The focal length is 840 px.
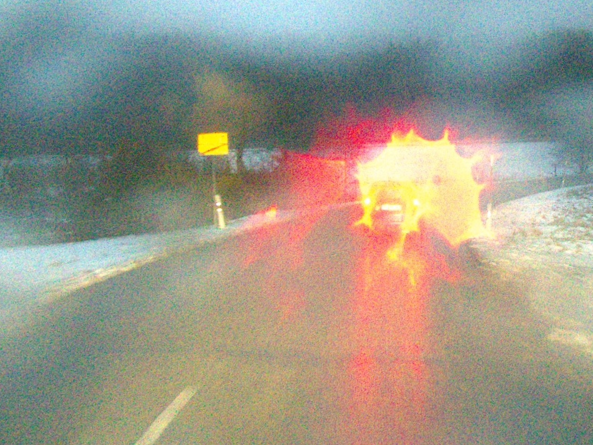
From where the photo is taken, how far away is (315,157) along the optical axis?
155ft

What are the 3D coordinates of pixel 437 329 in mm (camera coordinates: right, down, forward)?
(1549, 1123, 9182)

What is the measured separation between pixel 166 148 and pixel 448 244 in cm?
877

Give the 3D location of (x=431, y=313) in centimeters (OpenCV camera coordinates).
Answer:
(164, 106, 1017)

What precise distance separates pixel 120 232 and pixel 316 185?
1118 cm

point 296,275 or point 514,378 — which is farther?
point 296,275

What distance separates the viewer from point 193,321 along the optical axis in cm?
960

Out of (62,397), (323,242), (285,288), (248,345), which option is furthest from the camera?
(323,242)

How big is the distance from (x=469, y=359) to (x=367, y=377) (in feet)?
4.61

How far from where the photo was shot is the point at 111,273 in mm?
13623

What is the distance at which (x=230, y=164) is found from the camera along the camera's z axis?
81.8 ft

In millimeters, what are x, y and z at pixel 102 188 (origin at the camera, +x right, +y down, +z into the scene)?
(-8188, -1390, 36772)

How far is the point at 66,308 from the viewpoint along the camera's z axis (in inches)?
418

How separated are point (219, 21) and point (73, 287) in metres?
13.9

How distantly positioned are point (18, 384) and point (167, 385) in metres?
1.14

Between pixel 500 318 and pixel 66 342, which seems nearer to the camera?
pixel 66 342

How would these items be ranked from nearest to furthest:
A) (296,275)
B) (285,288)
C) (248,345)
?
1. (248,345)
2. (285,288)
3. (296,275)

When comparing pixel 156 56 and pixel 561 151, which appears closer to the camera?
pixel 156 56

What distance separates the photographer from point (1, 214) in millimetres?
35145

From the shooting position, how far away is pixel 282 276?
13.9m

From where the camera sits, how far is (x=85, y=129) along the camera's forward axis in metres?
36.7

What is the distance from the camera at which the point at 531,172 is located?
23.3 m

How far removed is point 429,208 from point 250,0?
26.6 feet
